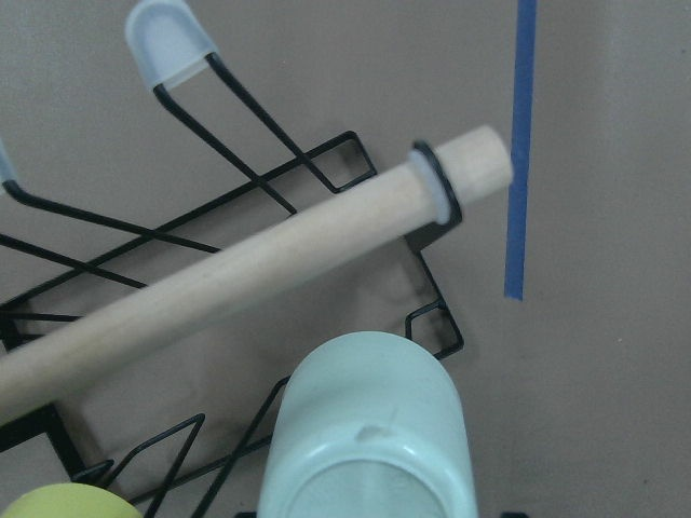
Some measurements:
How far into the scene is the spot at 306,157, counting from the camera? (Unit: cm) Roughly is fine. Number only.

28

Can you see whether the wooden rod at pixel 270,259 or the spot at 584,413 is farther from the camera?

spot at 584,413

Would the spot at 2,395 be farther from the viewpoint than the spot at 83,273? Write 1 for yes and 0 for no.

0

